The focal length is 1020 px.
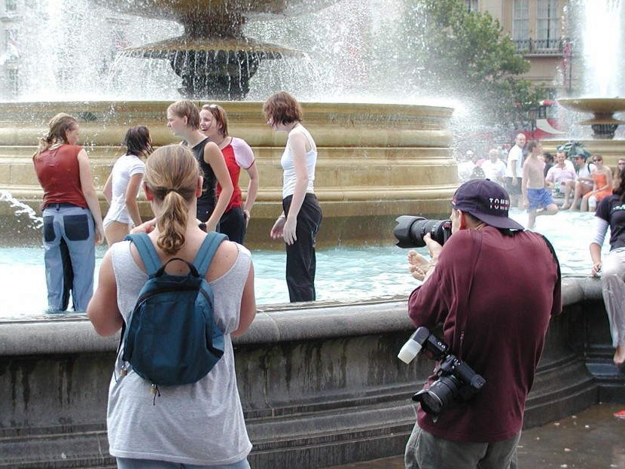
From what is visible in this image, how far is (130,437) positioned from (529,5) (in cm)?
6506

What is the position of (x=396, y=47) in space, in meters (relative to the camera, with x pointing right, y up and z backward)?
(3.72, 8.28, -45.27)

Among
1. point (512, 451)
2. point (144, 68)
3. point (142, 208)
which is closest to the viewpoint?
point (512, 451)

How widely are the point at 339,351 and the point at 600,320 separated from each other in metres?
2.07

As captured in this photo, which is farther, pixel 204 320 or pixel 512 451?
pixel 512 451

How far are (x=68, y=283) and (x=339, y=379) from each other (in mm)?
2107

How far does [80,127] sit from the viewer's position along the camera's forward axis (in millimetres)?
8618

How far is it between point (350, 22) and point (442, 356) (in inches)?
1284

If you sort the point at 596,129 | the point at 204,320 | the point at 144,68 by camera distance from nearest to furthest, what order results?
the point at 204,320, the point at 144,68, the point at 596,129

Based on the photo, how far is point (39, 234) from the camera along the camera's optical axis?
29.0 feet

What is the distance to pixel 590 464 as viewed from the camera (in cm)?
485

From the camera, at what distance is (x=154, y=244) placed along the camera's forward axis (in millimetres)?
2872

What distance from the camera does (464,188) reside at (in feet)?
10.9

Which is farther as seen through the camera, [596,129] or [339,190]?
[596,129]

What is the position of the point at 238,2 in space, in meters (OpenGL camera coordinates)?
(-0.78, 2.43, -10.69)

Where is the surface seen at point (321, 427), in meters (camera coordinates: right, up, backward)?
(0.04, -0.89, -4.70)

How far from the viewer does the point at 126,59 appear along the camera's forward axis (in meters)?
11.4

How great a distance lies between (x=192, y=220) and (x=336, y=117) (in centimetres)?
612

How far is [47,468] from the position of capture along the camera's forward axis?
4.21 meters

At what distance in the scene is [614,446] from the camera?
5.15 metres

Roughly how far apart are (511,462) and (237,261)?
120cm

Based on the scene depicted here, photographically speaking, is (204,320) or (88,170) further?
(88,170)

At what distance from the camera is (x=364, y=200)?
886cm
